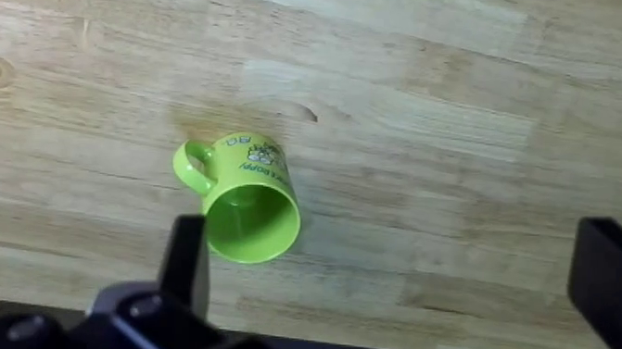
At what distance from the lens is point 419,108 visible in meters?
0.662

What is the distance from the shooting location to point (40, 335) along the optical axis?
4.04 inches

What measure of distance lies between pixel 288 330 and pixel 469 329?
219 mm

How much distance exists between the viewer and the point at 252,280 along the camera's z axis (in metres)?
0.741

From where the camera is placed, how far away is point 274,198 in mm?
658

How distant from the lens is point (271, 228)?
2.082 ft

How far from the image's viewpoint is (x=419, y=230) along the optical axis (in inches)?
29.16

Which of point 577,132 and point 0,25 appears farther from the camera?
point 577,132

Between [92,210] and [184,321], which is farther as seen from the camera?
[92,210]

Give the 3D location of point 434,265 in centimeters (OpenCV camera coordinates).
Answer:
(13.6, 10.1, 76.9)

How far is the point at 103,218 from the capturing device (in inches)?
26.32

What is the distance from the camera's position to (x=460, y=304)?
0.807m

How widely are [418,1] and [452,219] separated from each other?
0.816 ft

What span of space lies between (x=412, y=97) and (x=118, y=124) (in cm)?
27.9

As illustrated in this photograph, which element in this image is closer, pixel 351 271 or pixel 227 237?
pixel 227 237

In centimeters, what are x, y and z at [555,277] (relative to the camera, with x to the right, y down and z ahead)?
(28.1, 11.8, 80.8)

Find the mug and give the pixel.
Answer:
(251, 193)

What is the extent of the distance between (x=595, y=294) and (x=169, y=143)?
52.4 centimetres
